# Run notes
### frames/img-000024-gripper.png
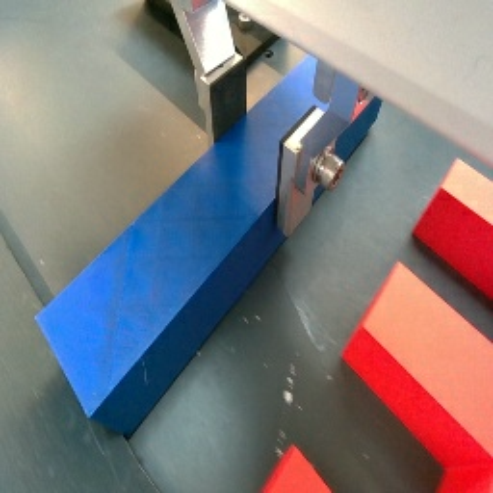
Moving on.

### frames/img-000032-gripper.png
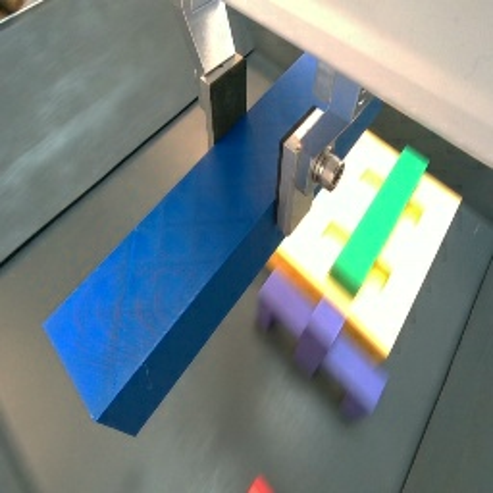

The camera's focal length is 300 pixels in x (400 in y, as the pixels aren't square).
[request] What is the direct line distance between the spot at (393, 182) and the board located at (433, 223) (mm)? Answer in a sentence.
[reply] The board located at (433, 223) lies at a distance from the spot at (393, 182) of about 75 millimeters.
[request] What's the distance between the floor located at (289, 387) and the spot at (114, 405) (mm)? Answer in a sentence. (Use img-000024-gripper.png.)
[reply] distance from the floor located at (289, 387) to the spot at (114, 405) is roughly 73 millimeters
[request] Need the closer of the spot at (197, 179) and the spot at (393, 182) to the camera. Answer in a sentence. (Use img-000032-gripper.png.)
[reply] Comparing the spot at (197, 179) and the spot at (393, 182), the smaller distance from the camera belongs to the spot at (197, 179).
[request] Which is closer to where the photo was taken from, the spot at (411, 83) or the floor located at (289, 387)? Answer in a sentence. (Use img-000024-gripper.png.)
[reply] Of the two, the spot at (411, 83) and the floor located at (289, 387), the one nearest the camera is the spot at (411, 83).
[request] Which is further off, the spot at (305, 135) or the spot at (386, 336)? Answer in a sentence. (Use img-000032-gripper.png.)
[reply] Depth comparison of the spot at (305, 135) and the spot at (386, 336): the farther is the spot at (386, 336).
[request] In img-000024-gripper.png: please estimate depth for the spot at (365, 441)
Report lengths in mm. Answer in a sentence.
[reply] The estimated depth of the spot at (365, 441) from the camera is 126 millimeters.
